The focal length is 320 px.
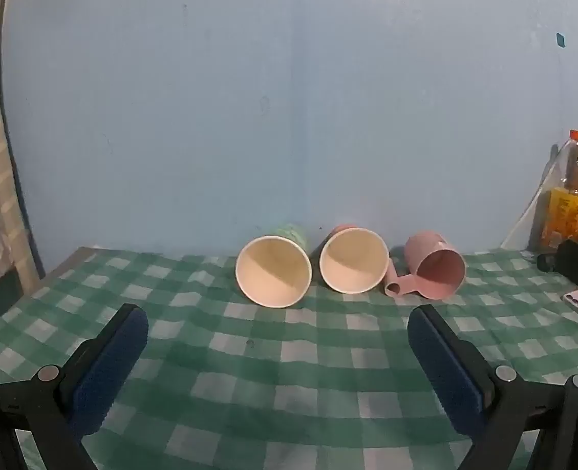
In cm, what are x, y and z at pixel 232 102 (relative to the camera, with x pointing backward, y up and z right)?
(-40.6, 18.3, -7.8)

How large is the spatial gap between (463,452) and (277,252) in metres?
0.28

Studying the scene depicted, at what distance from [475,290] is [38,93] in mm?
762

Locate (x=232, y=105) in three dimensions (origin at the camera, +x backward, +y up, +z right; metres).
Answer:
(-0.407, 0.179, -0.078)

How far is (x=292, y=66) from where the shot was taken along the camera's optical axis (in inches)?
15.49

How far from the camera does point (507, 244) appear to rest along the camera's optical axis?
0.50 meters

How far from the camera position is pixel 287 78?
398mm

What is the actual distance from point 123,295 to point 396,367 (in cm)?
30.2

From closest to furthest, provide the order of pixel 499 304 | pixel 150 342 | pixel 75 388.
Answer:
pixel 75 388, pixel 150 342, pixel 499 304

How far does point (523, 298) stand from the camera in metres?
0.35

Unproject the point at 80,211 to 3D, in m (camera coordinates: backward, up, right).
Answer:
(-0.439, 0.034, -0.344)

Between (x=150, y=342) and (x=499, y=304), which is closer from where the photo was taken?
(x=150, y=342)

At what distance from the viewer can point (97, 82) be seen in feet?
1.26

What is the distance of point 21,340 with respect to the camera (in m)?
0.22

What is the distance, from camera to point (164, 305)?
32.4 cm

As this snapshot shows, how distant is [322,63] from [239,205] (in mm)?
235

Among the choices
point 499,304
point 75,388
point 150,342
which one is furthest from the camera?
point 499,304

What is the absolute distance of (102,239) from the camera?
0.45 meters

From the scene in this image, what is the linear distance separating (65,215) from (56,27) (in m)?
0.33

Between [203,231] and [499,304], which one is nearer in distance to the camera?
[499,304]

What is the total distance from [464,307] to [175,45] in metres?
0.53

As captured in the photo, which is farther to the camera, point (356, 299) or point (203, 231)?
point (203, 231)

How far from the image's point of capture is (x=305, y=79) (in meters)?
0.40
